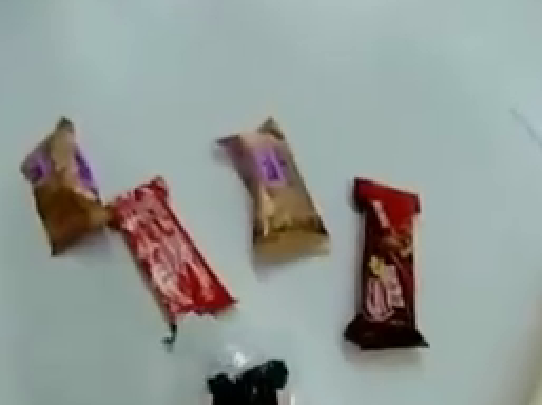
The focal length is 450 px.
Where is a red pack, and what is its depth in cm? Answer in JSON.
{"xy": [186, 287], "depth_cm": 19.3}
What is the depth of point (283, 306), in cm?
20.1
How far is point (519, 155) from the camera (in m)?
0.255
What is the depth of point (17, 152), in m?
0.255
